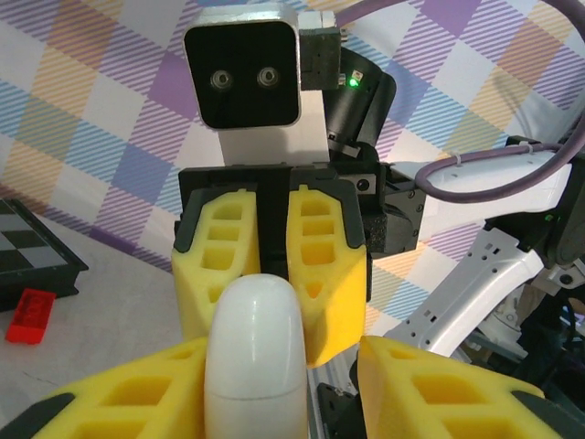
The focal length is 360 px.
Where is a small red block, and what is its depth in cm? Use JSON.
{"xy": [27, 328], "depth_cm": 36.5}
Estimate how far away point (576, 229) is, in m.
0.360
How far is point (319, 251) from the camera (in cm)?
11.3
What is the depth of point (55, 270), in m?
0.434
